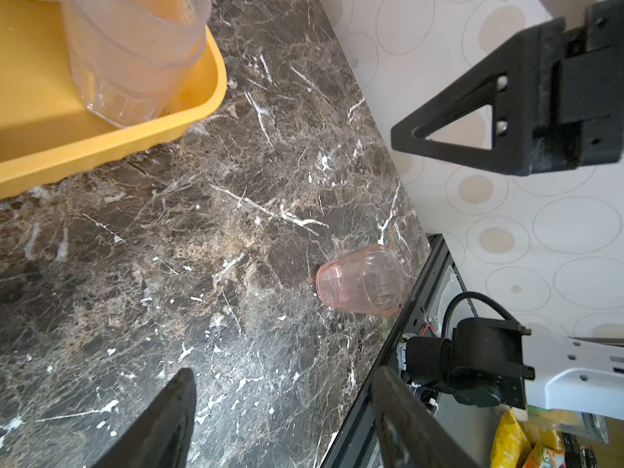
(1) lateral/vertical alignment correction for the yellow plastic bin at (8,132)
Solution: Left by 18.7 centimeters, then up by 6.6 centimeters
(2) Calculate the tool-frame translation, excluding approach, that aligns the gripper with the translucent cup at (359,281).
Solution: Right by 8.2 centimeters, then down by 7.7 centimeters
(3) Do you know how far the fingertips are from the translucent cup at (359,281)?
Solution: 19.8 centimeters
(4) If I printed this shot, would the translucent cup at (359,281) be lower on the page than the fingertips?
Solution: No
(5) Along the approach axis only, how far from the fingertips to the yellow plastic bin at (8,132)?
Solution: 13.1 centimeters
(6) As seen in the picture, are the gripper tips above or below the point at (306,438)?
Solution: Above
